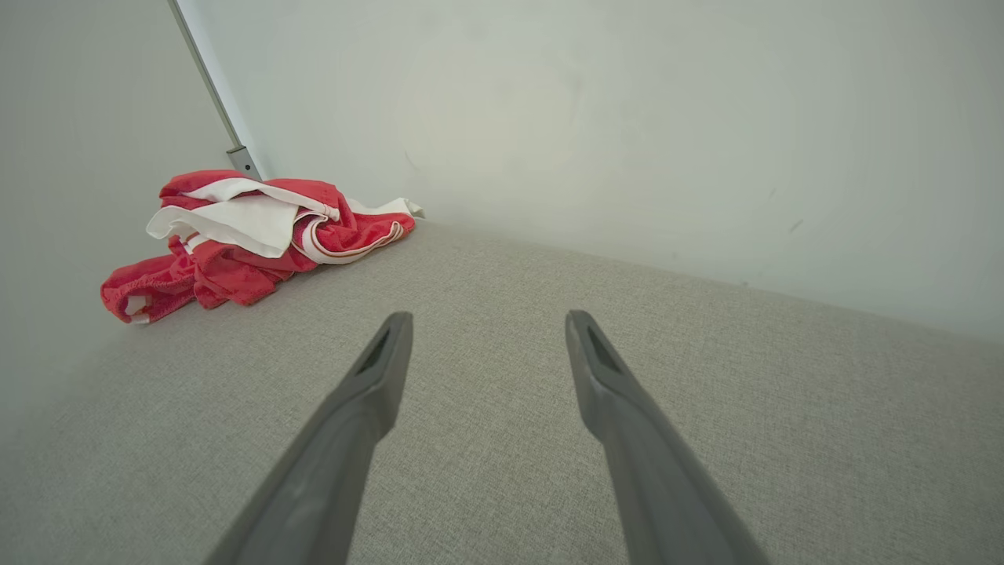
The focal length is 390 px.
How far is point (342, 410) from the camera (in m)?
0.073
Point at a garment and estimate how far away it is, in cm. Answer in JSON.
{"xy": [252, 230], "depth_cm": 35.5}
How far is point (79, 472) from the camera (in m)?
0.257
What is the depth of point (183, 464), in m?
0.245
